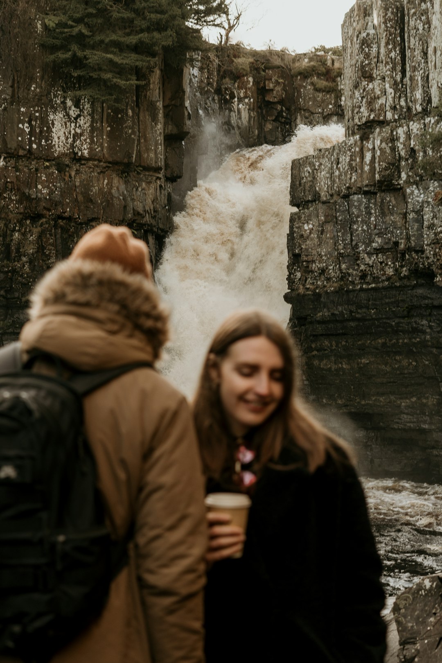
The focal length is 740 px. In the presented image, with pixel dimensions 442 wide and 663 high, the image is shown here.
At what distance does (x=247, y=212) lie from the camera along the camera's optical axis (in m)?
21.6

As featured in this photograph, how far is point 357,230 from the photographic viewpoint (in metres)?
16.1

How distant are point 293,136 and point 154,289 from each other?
2418 centimetres

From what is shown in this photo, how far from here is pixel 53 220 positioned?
18734 mm

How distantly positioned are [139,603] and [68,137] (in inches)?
710

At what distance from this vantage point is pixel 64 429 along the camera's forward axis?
1.81m

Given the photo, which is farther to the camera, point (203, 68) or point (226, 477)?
point (203, 68)

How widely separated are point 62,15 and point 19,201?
15.1ft

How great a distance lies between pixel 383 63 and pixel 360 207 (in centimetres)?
313

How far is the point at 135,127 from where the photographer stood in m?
19.3

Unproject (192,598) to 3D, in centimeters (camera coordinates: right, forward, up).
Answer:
(-7, 191, -69)

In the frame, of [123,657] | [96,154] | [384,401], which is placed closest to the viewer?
[123,657]

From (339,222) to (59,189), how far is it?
717 cm

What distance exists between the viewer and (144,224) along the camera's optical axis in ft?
64.6

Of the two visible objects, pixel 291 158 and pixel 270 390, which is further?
pixel 291 158

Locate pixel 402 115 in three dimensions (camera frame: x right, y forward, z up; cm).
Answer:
(385, 1561, 458)

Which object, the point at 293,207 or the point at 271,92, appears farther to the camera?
the point at 271,92

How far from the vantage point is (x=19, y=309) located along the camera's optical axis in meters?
18.7

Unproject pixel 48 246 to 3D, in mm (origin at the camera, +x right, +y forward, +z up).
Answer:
(-4377, 18750, 2160)

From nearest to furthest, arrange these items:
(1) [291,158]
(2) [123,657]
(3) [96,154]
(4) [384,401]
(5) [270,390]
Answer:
(2) [123,657] → (5) [270,390] → (4) [384,401] → (3) [96,154] → (1) [291,158]

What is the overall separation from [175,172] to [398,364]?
9.40 meters

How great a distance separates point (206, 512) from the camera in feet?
6.97

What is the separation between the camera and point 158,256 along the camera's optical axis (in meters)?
21.0
